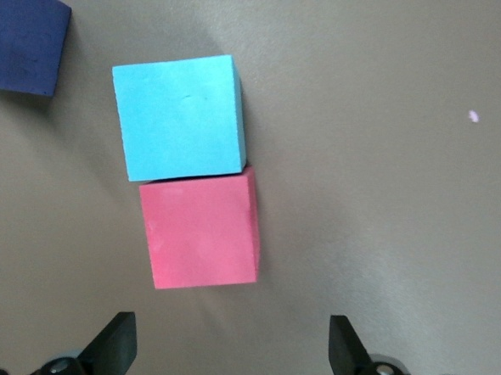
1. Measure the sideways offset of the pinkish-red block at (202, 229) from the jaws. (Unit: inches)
0.7 inches left
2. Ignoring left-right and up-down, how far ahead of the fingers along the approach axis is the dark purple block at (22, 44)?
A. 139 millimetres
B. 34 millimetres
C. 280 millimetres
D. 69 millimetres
B.
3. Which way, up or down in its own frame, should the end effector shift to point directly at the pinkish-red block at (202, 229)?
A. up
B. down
A.
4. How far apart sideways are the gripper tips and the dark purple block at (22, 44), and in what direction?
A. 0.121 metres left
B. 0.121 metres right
A.
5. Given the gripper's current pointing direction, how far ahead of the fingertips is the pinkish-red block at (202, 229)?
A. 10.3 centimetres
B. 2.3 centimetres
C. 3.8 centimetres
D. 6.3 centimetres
B.
